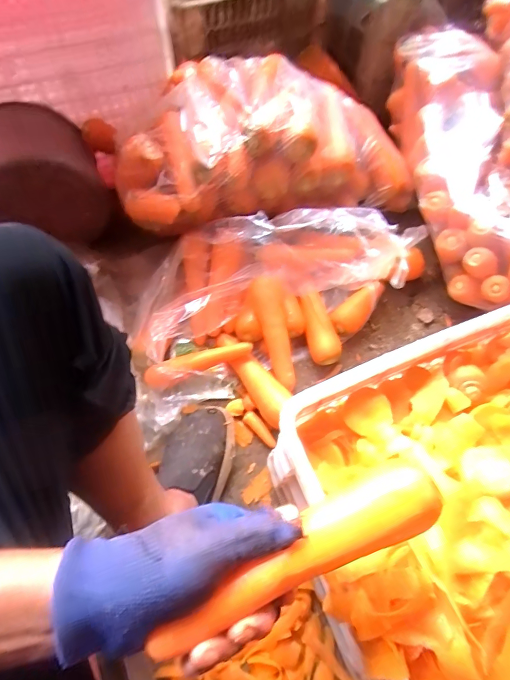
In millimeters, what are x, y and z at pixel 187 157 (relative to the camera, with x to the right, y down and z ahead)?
(-102, -278, 617)

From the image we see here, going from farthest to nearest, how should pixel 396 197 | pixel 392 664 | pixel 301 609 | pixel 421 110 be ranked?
1. pixel 396 197
2. pixel 421 110
3. pixel 301 609
4. pixel 392 664

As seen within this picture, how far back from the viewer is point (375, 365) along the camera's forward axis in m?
0.429

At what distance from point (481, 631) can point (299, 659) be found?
0.324 metres

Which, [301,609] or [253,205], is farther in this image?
[253,205]

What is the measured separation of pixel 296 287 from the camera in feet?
2.362

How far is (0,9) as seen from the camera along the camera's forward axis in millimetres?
515

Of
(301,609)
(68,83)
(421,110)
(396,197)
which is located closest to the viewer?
(301,609)

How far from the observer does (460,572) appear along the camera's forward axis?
33.9 centimetres

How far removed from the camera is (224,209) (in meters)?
0.709

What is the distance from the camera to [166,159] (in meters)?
0.636

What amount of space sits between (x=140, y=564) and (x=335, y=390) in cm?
25.0

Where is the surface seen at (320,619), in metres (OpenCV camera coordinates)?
(0.093, 0.395, 0.572)

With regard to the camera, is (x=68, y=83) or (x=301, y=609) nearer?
(x=301, y=609)

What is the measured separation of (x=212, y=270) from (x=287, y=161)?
21.3 cm

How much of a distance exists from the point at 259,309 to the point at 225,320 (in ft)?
0.207

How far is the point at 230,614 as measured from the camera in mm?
245

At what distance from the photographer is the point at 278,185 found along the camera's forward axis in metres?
0.678

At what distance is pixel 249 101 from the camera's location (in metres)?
0.634

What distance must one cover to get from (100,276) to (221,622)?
23.78 inches

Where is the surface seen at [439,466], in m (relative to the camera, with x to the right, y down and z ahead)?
(0.180, 0.123, 0.395)

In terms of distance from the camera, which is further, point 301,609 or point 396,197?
point 396,197

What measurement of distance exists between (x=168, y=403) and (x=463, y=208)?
0.565 metres
